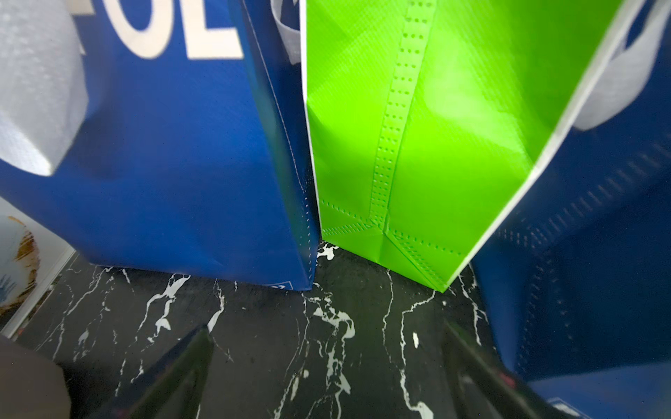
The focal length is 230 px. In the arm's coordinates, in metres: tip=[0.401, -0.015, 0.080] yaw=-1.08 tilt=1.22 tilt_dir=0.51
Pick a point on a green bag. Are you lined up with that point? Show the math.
Green bag: pixel (418, 126)
Spot straight below the gripper: (334, 371)
Gap right in the image ≈ 0.038 m
Gap up in the image ≈ 0.054 m
Image right, in the arm's axes = (cos(yaw), sin(yaw)) = (cos(-1.08), sin(-1.08)) = (0.471, -0.882)
Image up, in the arm's axes = (-sin(yaw), cos(yaw)) = (0.882, 0.471)
Move = gap right × image right + gap up × image up = 0.038 × (0.471, -0.882) + 0.054 × (0.882, 0.471) = (0.066, -0.008) m
Target = tip + move = (0.401, -0.015) + (0.066, -0.008) = (0.467, -0.023) m
Distance to move = √(0.066² + (-0.008)²) = 0.066 m
Lined up (within 0.02 m)? 0.066 ≥ 0.02, so no
